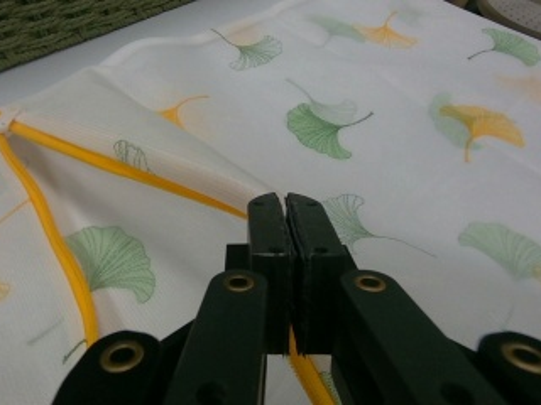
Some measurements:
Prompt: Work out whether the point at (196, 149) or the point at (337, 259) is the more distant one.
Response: the point at (196, 149)

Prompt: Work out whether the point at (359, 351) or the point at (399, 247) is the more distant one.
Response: the point at (399, 247)

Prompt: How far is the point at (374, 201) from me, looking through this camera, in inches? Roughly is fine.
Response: 8 inches

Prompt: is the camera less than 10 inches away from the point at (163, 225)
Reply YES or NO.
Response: YES

